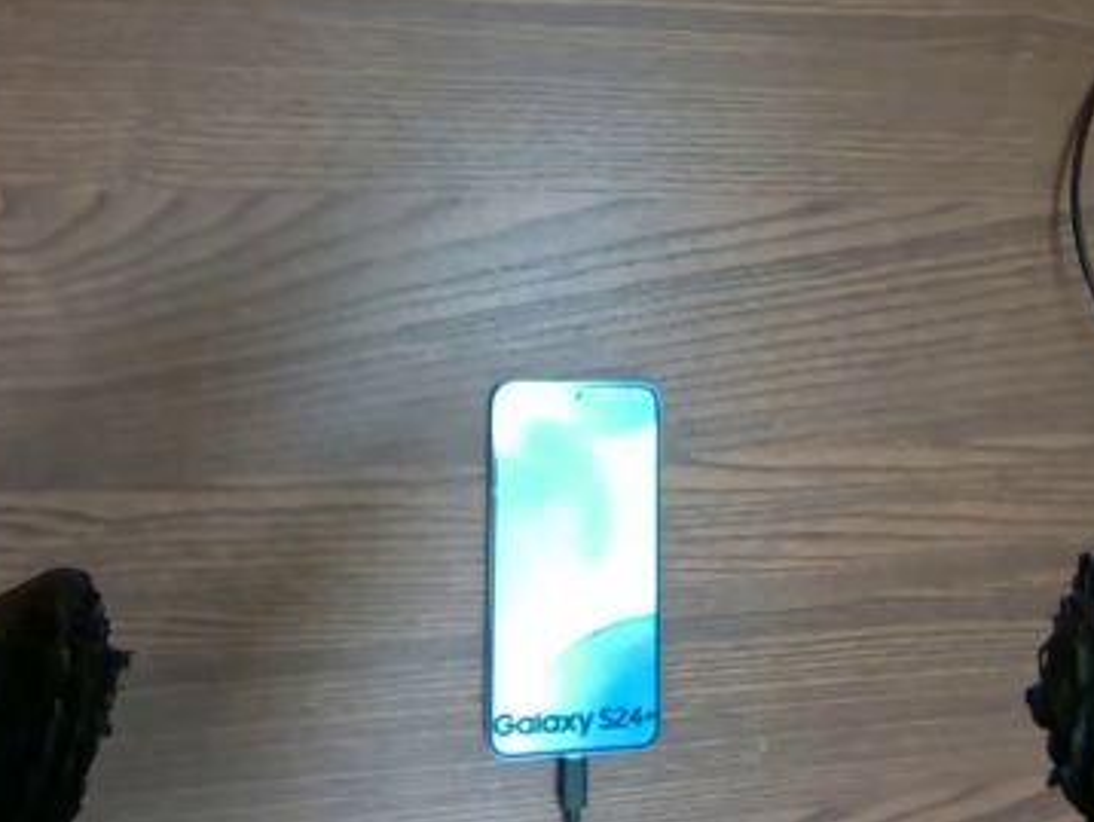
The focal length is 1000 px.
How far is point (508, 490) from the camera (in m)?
0.43
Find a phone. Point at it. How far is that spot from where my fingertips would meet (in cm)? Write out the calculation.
Where the fingertips would meet: at (586, 628), depth ≈ 9.5 cm
Phone: at (576, 429), depth ≈ 43.9 cm
Ahead = object depth − fingertip depth = 43.9 − 9.5 = 34.4 cm
Right of the fingertips ≈ -0.8 cm
Down from the fingertips ≈ 3.3 cm
Total distance = √(ahead² + right² + down²) = √(34.4² + (-0.8)² + 3.3²) = 34.6 cm
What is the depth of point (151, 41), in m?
0.42
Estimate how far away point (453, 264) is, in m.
0.44
